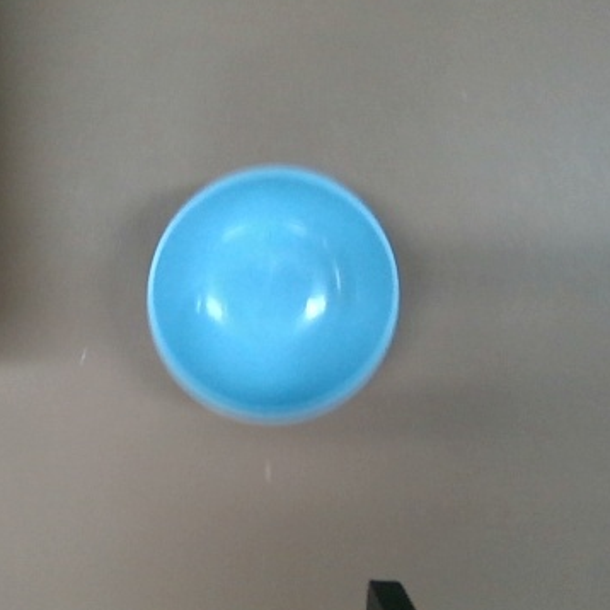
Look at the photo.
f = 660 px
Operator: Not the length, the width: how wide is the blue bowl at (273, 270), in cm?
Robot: 13.9
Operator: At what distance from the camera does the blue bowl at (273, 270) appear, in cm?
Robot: 39.2
